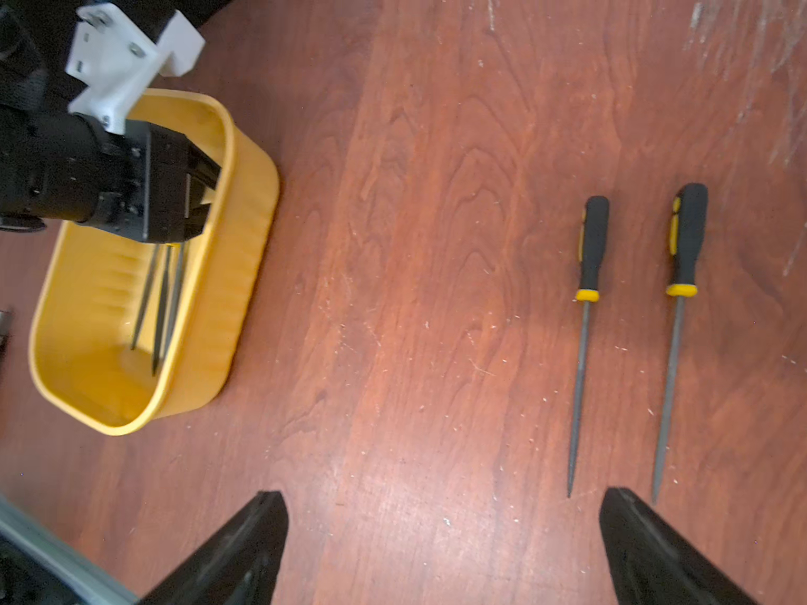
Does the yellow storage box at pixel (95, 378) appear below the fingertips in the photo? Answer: No.
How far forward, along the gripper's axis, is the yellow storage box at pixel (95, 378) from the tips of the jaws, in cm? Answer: 19.2 cm forward.
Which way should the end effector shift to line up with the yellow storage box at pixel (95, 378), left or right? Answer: Hmm, left.
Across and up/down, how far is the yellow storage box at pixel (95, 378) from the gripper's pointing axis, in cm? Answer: Move the gripper 31.5 cm left and 10.3 cm down.
